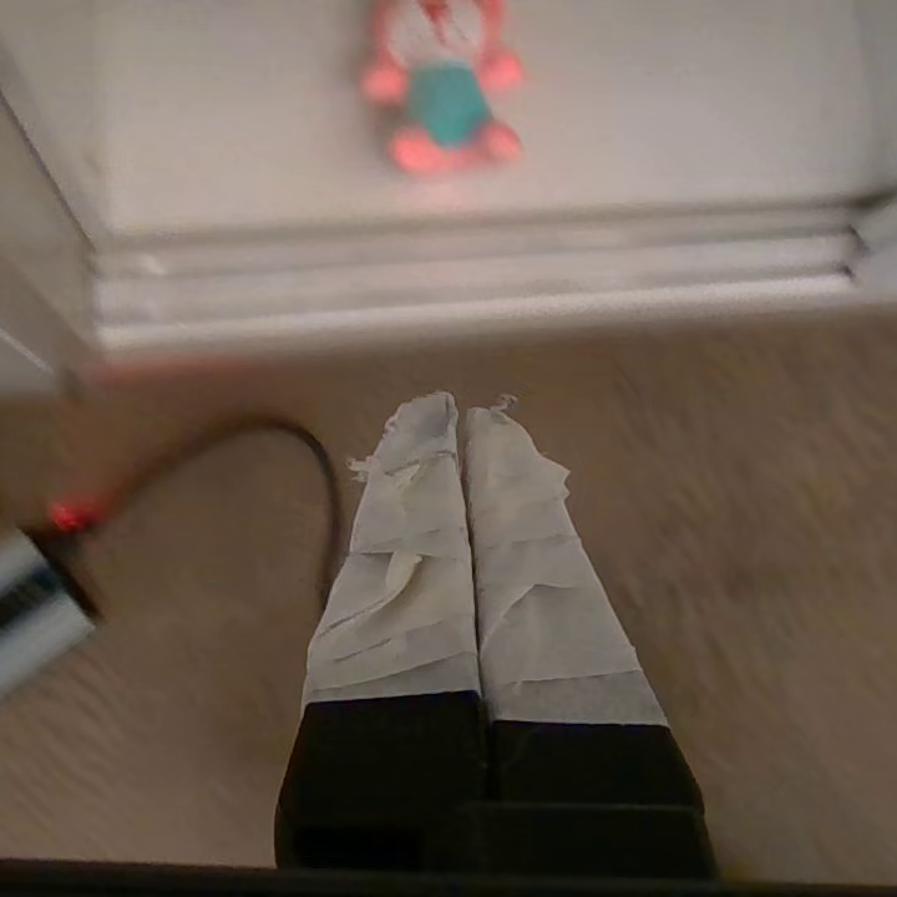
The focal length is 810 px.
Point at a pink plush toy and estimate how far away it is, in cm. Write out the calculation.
Location: (441, 60)
Endpoints: (363, 87), (506, 87)
Span in pixels = 506 - 363 = 143 px
Actual span: about 13.6 cm
Distance = focal length * actual span / span in pixels = 810 * 13.6 / 143 = 77.0 cm
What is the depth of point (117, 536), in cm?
77.4
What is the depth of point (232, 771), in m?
0.767
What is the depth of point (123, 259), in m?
0.730
